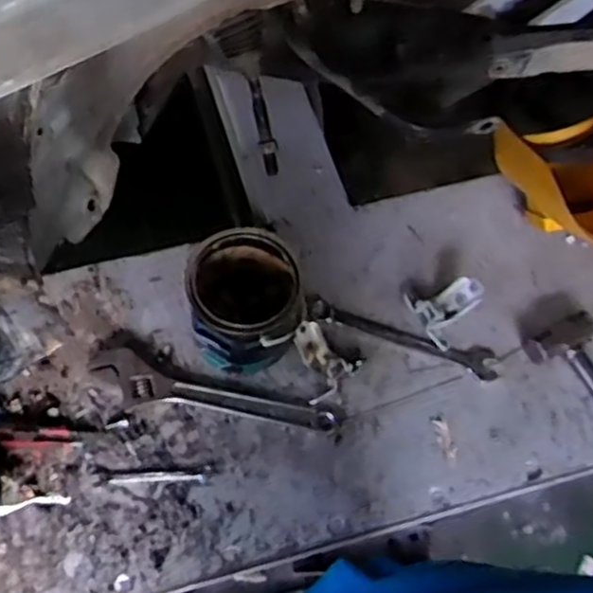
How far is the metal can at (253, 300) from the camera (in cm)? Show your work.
Endpoints: (245, 227), (245, 373)
Actual size ≈ 20.8 cm
Size in the image = 373 - 227 = 146 px
Focal length ≈ 730 px
Distance from the camera = focal length * actual size / size in the image = 730 * 20.8 / 146 = 104.0 cm
